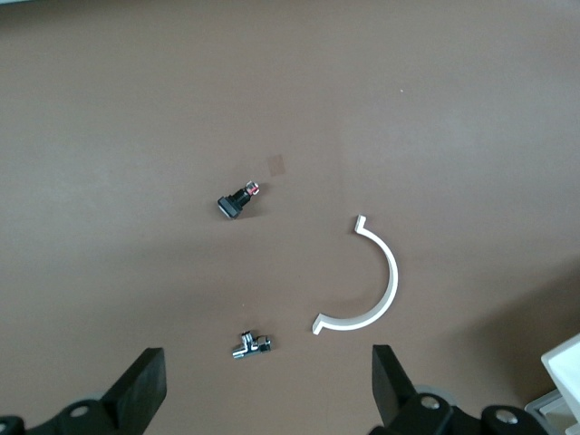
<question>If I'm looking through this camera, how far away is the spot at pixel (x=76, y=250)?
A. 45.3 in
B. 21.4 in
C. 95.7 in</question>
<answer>B. 21.4 in</answer>
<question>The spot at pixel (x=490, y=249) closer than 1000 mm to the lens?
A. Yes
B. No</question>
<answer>A. Yes</answer>
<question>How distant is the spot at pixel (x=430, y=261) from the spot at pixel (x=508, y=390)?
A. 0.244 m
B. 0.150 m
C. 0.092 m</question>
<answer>A. 0.244 m</answer>
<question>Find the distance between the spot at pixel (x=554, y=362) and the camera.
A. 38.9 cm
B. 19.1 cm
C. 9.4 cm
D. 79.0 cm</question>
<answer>A. 38.9 cm</answer>
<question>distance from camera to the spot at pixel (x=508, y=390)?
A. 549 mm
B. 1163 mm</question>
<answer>A. 549 mm</answer>
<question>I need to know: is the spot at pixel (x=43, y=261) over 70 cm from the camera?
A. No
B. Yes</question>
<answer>A. No</answer>
